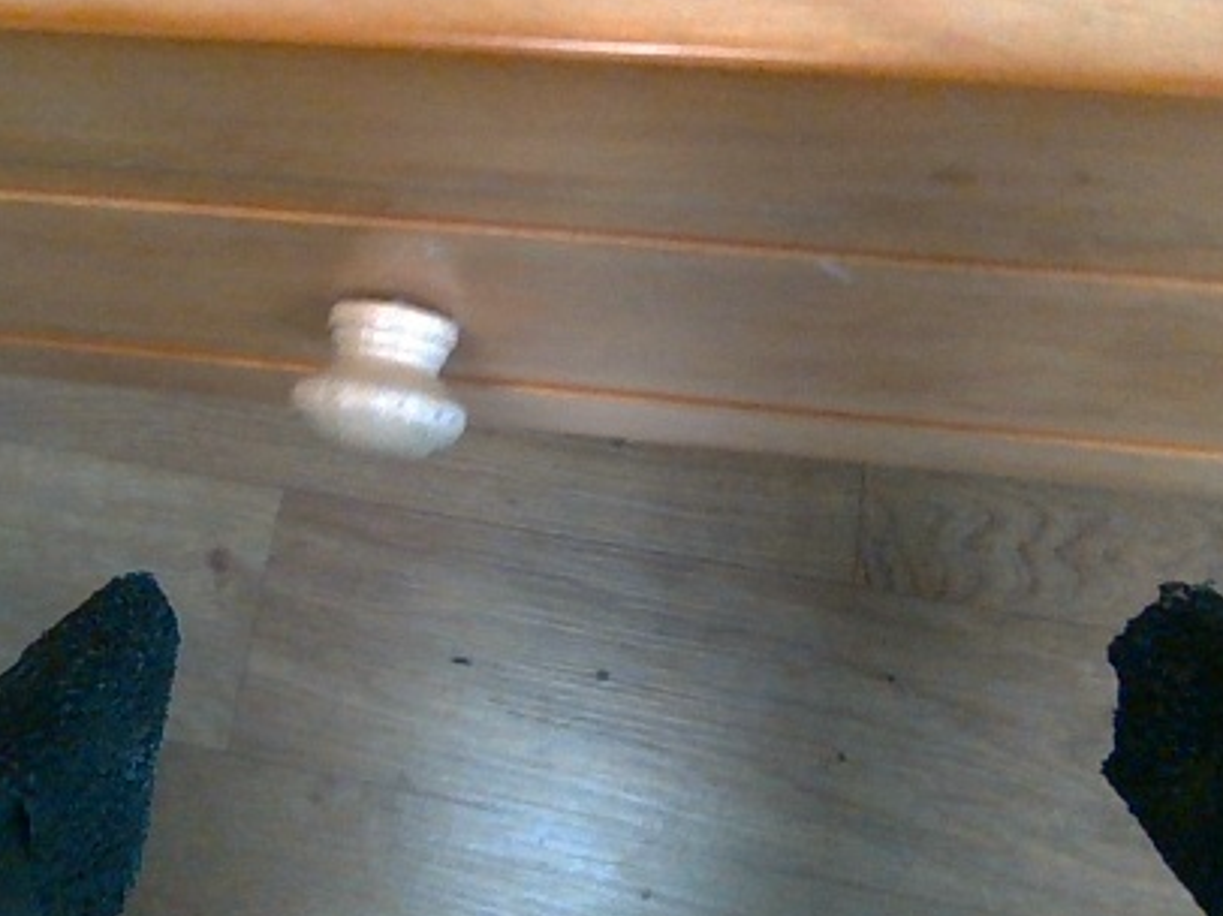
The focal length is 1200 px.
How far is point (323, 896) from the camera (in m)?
0.47
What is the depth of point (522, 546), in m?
0.50
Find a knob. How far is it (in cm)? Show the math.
Location: (378, 381)
Edge pixels: (379, 299), (379, 453)
Size in the image = 453 - 299 = 154 px
True size ≈ 2.1 cm
Distance = focal length × true size / size in the image = 1200 × 2.1 / 154 = 16.4 cm
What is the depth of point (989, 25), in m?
0.10
